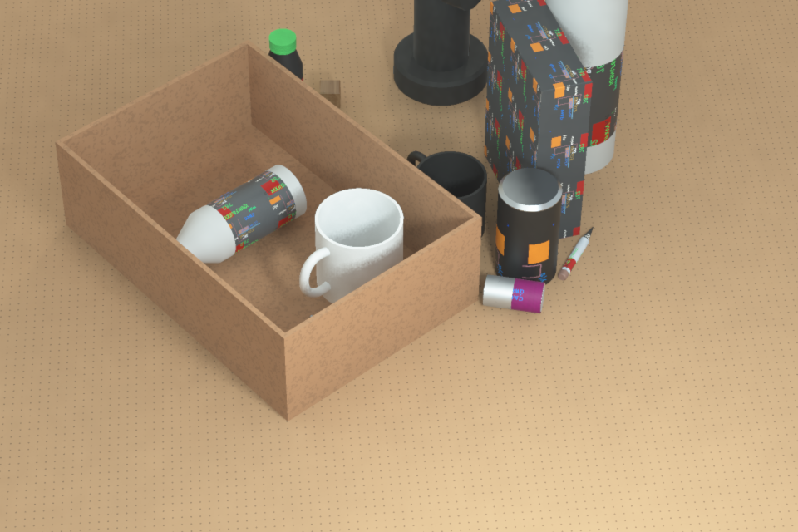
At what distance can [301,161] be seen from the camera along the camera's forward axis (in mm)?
2564

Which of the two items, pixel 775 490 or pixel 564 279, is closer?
pixel 775 490

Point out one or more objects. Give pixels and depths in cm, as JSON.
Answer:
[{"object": "can", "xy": [528, 225], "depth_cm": 235.9}, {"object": "battery", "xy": [514, 293], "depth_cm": 238.6}]

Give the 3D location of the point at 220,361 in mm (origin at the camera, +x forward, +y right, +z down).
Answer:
(2352, -183, 98)

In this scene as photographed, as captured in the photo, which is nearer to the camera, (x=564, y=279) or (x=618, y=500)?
(x=618, y=500)

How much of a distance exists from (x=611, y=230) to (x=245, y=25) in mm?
545

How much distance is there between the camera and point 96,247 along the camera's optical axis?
8.077 feet

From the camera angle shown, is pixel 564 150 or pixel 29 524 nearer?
pixel 29 524

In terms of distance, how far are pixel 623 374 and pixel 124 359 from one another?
0.511m

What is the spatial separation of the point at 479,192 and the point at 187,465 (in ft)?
1.439

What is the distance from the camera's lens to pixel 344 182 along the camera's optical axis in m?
2.510

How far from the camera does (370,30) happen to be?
2.741m

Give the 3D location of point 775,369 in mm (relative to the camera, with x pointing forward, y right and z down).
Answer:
(2350, 386, 106)

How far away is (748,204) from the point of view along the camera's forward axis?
2526 mm

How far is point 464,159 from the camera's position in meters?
2.473

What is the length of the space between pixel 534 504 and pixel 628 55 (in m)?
0.699

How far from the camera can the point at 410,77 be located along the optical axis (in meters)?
2.628

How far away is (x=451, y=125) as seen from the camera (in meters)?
2.619
